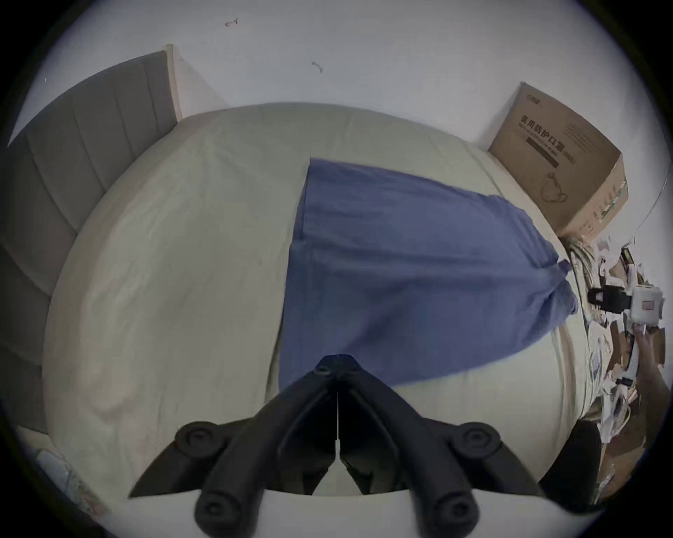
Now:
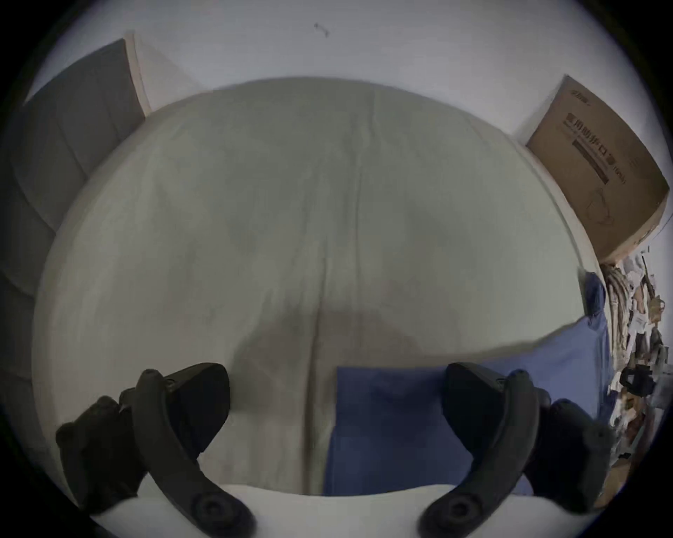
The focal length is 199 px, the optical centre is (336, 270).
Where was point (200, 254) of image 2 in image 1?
[264, 180]
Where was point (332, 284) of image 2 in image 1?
[320, 188]
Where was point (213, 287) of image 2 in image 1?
[272, 188]
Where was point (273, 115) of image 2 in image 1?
[289, 130]
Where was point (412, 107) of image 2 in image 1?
[377, 125]
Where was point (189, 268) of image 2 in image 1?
[259, 183]
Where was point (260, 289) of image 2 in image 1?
[292, 188]
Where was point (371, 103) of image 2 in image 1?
[348, 124]
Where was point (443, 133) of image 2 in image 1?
[393, 140]
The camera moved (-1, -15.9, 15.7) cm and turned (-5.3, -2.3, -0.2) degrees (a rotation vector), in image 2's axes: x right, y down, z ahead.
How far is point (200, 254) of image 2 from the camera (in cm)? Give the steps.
Match in image 1: (264, 180)
Lens distortion: too large to triangulate
Depth by eye ≈ 11.6 cm
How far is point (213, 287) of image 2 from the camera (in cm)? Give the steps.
Match in image 1: (272, 188)
Lens distortion: too large to triangulate
Depth by eye ≈ 10.7 cm
